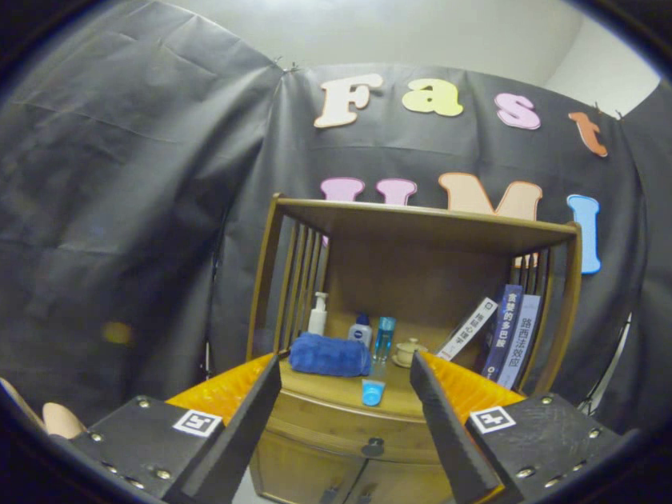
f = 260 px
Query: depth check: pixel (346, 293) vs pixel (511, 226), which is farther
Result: pixel (346, 293)
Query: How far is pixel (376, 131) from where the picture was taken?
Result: 87.7 centimeters
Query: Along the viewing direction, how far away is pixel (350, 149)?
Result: 88.8 centimeters
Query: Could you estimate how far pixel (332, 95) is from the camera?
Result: 98.6 centimeters
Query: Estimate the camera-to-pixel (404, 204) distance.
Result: 78.8 centimeters
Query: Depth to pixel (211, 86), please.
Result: 74.9 centimeters
